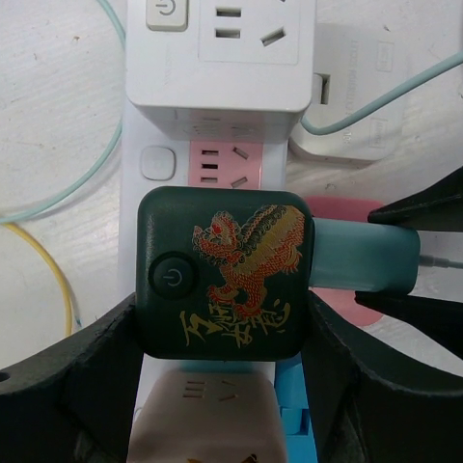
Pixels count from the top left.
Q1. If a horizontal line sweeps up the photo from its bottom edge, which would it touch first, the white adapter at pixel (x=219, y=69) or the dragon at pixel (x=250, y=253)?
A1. the dragon

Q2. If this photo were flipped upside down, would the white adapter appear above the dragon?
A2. no

